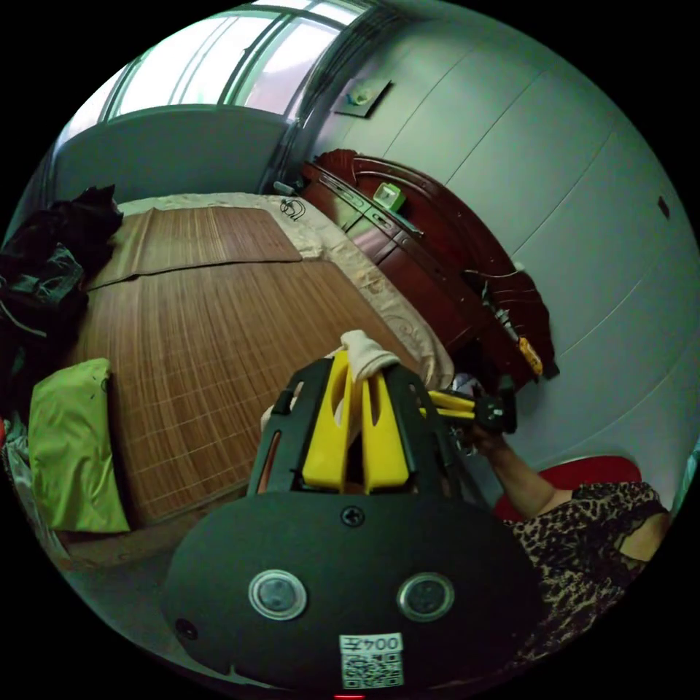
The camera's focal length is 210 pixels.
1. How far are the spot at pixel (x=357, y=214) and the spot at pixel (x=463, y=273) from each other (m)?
1.49 meters
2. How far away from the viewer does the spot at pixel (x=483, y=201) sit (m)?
1.61 meters
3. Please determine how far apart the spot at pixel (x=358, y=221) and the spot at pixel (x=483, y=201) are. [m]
1.53 meters
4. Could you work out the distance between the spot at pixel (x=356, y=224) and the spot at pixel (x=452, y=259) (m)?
1.25 meters
